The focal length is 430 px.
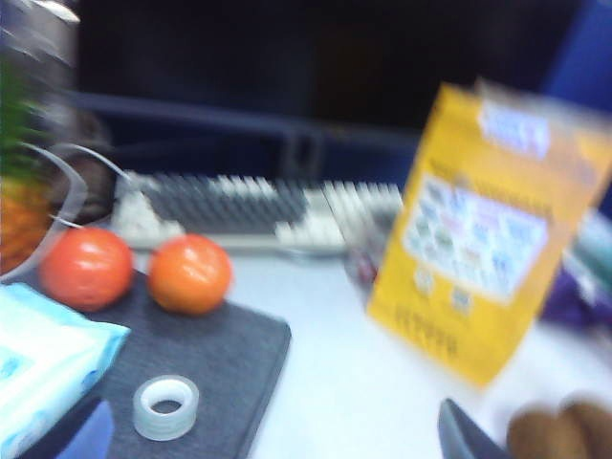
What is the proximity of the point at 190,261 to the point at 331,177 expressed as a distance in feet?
1.286

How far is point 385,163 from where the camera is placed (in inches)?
30.21

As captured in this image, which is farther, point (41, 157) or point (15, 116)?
point (41, 157)

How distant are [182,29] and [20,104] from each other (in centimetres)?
17.1

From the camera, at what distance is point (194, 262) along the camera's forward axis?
0.399 m

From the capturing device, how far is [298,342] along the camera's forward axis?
46.3 cm

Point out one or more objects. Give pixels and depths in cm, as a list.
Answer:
- bag (483, 240): 39.6 cm

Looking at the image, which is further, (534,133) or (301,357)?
(301,357)

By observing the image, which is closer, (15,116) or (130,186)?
(15,116)

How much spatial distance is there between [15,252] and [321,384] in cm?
32.6

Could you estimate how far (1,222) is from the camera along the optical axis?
406mm

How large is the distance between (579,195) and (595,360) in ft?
0.996

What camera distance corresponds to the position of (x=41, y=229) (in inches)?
17.54

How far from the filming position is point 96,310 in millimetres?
398

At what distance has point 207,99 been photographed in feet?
1.633

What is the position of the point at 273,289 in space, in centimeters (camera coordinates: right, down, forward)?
(-5.0, 7.2, 53.5)

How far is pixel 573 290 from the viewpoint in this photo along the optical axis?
1.886 feet

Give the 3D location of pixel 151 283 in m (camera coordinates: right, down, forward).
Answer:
(-0.150, 0.049, 0.401)
